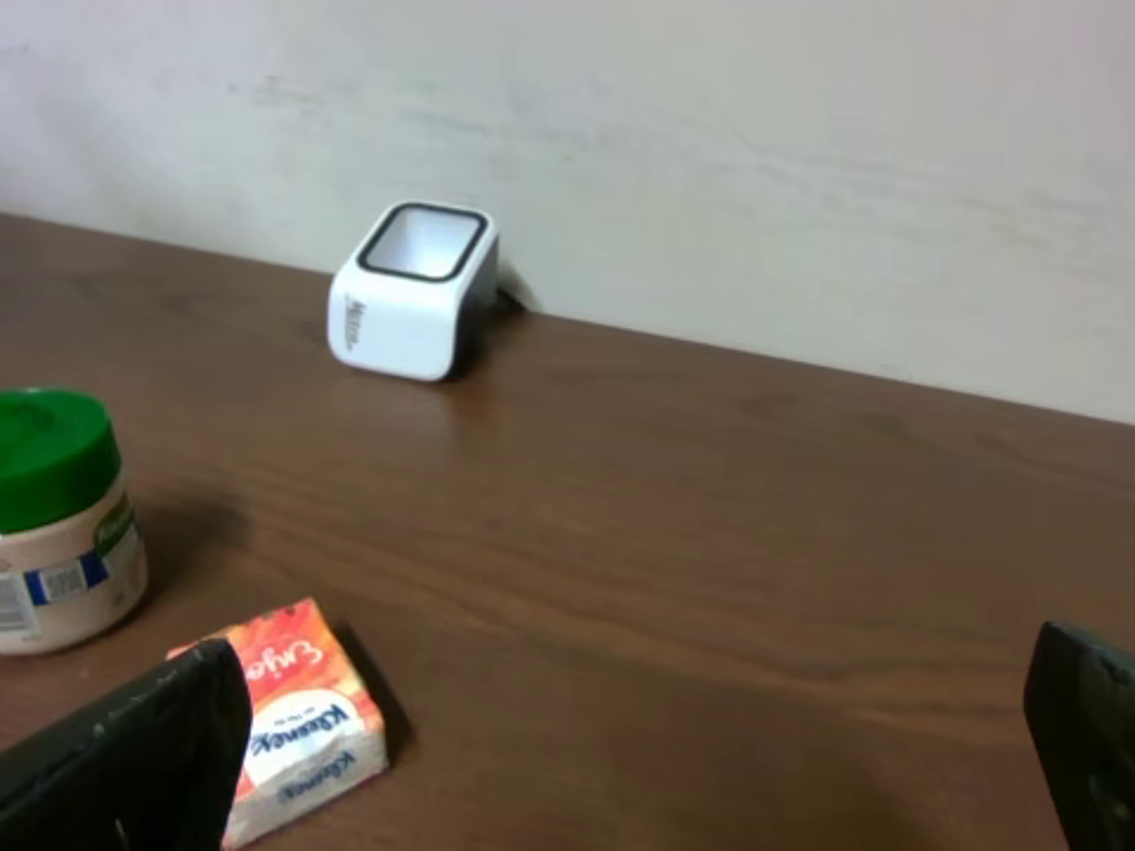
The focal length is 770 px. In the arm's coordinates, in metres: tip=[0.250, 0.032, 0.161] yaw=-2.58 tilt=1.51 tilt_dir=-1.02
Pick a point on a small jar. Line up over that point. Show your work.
Small jar: pixel (5, 473)
Going straight down, the gripper lands: below the picture
Offset right in the picture ≈ -0.199 m
Offset up in the picture ≈ 0.145 m
Picture right, in the arm's axes = (cos(yaw), sin(yaw)) = (cos(-2.58), sin(-2.58)) = (-0.846, -0.533)
Picture up, in the arm's axes = (-sin(yaw), cos(yaw)) = (0.533, -0.846)
Move = offset right · picture right + offset up · picture up = -0.199 · (-0.846, -0.533) + 0.145 · (0.533, -0.846) = (0.246, -0.017) m
Target = tip + move = (0.250, 0.032) + (0.246, -0.017) = (0.496, 0.015) m
Distance to move = √(0.246² + (-0.017)²) = 0.247 m
Already lined up (within 0.02 m)? 0.247 ≥ 0.02, so no
